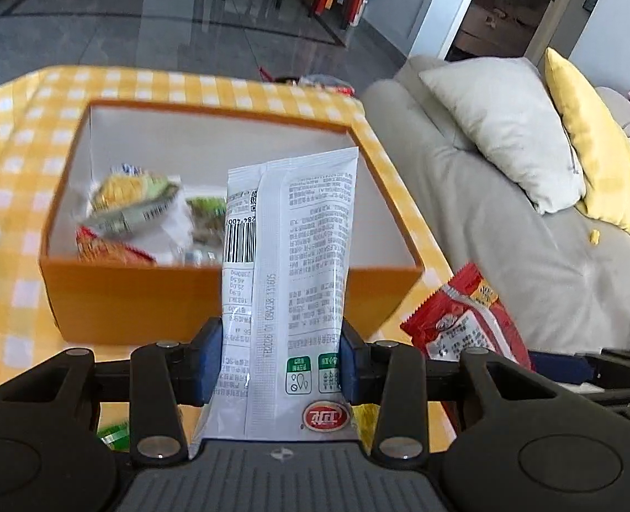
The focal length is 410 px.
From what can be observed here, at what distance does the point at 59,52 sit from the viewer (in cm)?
137.3

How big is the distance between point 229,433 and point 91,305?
0.197 m

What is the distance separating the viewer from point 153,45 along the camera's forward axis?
163.1 cm

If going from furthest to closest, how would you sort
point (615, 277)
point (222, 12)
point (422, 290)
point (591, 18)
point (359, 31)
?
point (359, 31) → point (222, 12) → point (591, 18) → point (615, 277) → point (422, 290)

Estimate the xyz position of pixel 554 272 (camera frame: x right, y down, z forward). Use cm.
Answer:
(41.2, 3.3, 62.4)

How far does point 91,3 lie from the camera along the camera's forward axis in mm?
1834

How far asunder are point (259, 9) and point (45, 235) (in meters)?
2.726

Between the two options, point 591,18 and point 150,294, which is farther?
point 591,18

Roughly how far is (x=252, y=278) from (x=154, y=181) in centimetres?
26.4

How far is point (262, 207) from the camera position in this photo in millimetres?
152

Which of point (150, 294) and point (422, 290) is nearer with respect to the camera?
point (150, 294)

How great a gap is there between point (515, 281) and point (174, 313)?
0.552 m

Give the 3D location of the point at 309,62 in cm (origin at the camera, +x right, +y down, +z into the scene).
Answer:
(-1.6, -100.3, 198.5)

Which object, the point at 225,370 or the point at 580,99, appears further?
the point at 580,99

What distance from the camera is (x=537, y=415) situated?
6.6cm

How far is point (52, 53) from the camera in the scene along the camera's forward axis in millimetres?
1349

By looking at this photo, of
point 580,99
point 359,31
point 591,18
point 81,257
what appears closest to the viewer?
point 81,257

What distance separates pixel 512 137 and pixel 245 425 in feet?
2.643

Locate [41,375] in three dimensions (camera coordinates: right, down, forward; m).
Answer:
(-0.061, 0.028, 0.076)

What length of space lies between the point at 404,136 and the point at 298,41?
1651 millimetres

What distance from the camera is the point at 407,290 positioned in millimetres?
352

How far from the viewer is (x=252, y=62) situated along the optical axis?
1.778m

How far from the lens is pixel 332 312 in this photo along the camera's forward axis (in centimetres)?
13.5
